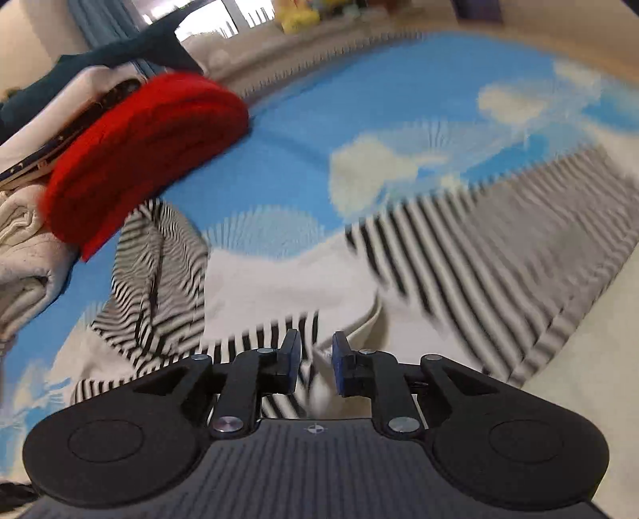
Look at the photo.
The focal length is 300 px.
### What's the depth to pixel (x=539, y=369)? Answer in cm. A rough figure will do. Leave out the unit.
17

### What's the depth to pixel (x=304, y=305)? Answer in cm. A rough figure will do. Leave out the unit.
28

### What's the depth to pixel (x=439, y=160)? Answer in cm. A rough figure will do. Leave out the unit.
35

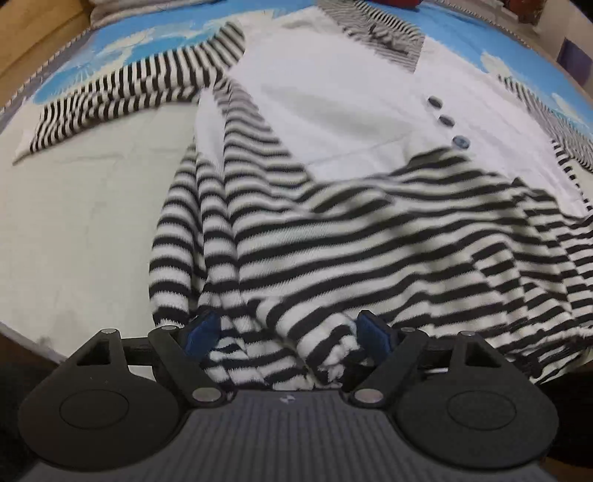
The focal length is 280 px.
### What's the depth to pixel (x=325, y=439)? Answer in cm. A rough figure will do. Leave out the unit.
5

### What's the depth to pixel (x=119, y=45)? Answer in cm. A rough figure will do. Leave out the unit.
43

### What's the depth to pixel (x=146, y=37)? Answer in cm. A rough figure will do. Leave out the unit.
44

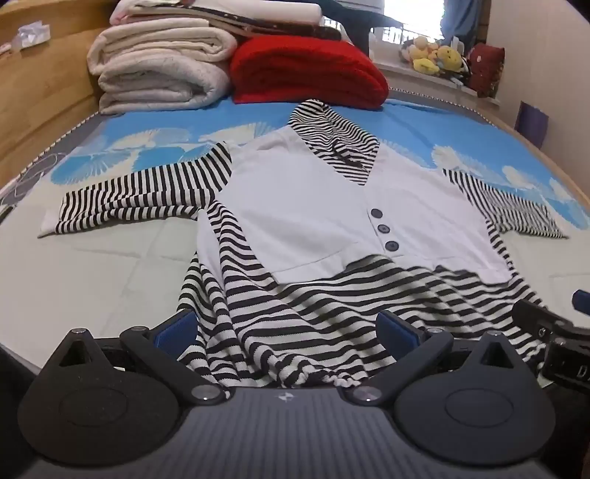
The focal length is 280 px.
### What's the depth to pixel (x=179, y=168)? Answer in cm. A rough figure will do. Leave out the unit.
51

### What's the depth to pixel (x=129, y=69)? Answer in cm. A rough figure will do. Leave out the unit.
74

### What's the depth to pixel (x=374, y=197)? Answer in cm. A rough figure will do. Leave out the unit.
49

